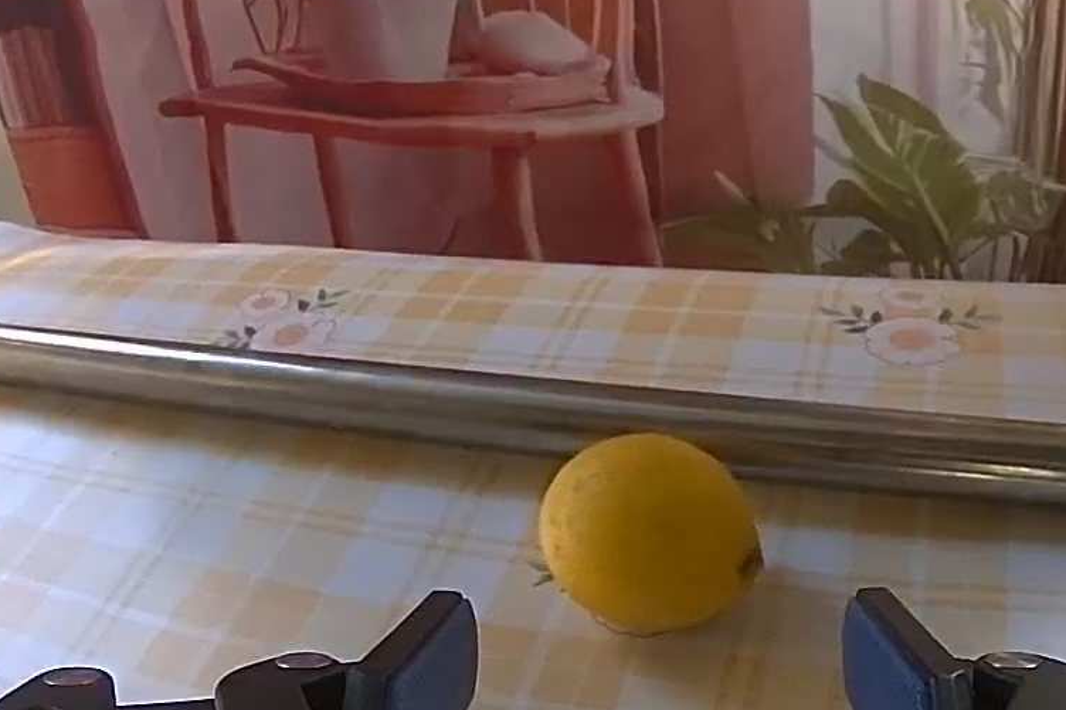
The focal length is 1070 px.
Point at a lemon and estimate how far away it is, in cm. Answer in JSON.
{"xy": [649, 536], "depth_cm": 28.4}
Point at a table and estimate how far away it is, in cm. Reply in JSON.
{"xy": [2, 578], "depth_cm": 33.7}
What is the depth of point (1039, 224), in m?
0.703
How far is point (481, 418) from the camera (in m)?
0.368
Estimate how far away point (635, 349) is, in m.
0.434
